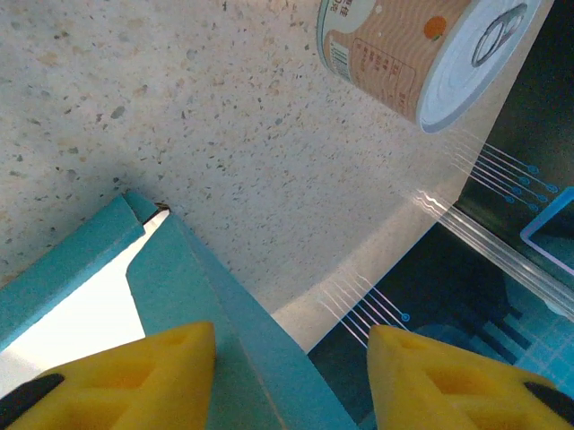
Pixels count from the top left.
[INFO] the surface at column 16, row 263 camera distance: 13.3cm
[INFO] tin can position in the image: column 421, row 54
